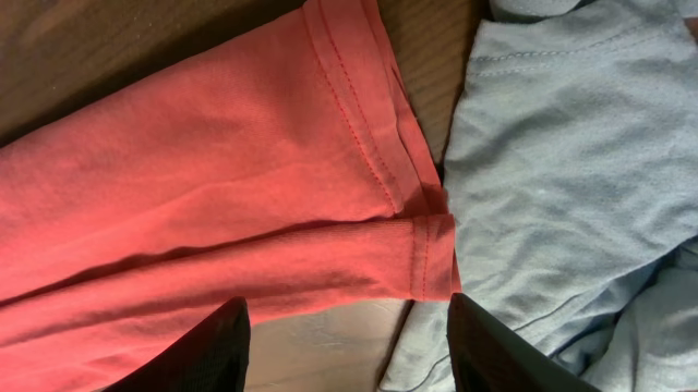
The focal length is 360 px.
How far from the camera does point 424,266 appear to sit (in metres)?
0.16

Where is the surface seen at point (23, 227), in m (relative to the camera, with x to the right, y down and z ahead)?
(-0.148, 0.015, 0.161)

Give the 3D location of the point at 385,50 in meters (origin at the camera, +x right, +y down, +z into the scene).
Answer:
(0.015, -0.054, 0.132)

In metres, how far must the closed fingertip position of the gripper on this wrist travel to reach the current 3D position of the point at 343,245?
0.07

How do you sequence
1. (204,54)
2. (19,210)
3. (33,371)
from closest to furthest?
1. (204,54)
2. (19,210)
3. (33,371)

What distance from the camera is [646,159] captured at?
0.477ft

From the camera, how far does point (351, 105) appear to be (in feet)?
0.44

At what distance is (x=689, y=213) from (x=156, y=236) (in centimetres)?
24.4

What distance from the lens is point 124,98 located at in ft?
0.44

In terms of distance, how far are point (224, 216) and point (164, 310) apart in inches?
2.83

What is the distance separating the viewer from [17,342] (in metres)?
0.21

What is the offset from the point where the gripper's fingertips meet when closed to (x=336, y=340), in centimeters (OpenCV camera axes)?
(-0.6, 5.6, 12.4)

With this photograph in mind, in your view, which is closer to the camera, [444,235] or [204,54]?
[204,54]

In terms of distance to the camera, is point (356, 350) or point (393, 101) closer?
point (393, 101)

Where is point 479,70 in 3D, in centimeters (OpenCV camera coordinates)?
(5.1, -4.8, 13.4)

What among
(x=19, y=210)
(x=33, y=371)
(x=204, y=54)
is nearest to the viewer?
(x=204, y=54)

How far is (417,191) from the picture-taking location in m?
0.16

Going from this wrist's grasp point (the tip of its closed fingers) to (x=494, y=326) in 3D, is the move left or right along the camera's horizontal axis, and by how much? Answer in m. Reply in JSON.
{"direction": "right", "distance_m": 0.031}

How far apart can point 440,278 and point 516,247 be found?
0.04 m

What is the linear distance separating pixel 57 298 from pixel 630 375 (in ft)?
0.98

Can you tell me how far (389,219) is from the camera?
16.2 centimetres

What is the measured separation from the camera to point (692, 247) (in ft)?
0.53

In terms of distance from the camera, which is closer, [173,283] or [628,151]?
[628,151]

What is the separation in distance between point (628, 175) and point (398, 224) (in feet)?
0.33

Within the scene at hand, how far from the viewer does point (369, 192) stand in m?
0.15

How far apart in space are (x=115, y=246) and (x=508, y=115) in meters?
0.20

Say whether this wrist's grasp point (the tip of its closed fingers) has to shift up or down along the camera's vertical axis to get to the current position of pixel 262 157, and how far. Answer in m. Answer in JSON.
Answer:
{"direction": "up", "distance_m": 0.050}
